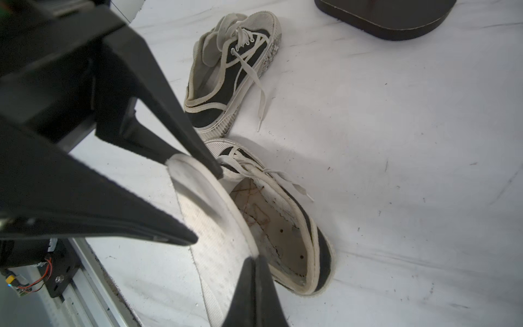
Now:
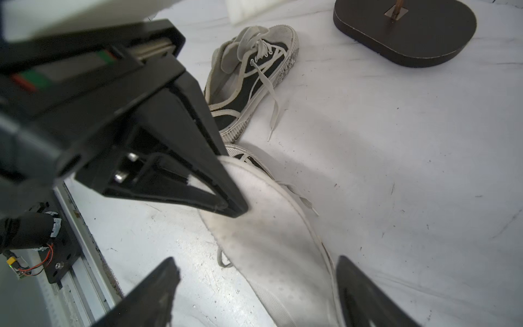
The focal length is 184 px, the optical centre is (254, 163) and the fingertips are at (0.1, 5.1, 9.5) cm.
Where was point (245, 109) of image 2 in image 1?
[231, 101]
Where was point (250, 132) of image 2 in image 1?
[239, 124]
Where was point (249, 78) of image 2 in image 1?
[231, 68]
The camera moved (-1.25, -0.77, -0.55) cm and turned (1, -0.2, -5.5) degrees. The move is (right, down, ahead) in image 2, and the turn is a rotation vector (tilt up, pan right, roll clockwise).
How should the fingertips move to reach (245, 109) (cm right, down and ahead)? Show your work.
Match in image 1: (231, 101)
Lens distortion: small
With the camera's turn undone = (231, 101) rotated by (-1, 0.2, 5.5) degrees = (238, 103)
Disparity in x = 238 - 245 = -7 px, too small to triangulate
Depth by eye ≈ 30.2 cm
Right of the camera ≈ -1.6 cm
Down from the camera ≈ -8.2 cm
Offset = (right, down, depth) - fingertips = (-1.6, -8.2, 30.2) - (0.1, 5.1, 9.5) = (-1.7, -13.3, 20.7) cm
If I closed now, would that point be between the fingertips? no
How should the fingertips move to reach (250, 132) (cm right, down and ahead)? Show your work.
Match in image 1: (239, 124)
Lens distortion: small
With the camera's turn undone = (239, 124) rotated by (-1, 0.2, 5.5) degrees = (243, 126)
Disparity in x = 243 - 250 = -7 px, too small to triangulate
Depth by eye ≈ 33.0 cm
Right of the camera ≈ -0.7 cm
Down from the camera ≈ -5.2 cm
Offset = (right, down, depth) - fingertips = (-0.7, -5.2, 33.0) - (0.1, 5.1, 9.5) = (-0.8, -10.3, 23.5) cm
If I closed now, would that point be between the fingertips? no
